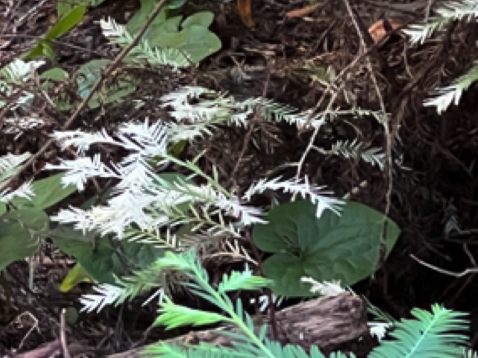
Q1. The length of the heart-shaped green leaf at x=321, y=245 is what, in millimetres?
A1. 125 millimetres

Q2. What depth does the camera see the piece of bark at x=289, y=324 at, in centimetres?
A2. 91.6 centimetres

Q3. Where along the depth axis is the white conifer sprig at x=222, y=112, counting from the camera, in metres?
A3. 0.961 metres

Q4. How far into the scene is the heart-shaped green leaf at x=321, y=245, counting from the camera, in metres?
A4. 0.997 metres

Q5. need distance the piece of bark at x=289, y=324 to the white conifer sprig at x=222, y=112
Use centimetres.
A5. 19.6 centimetres

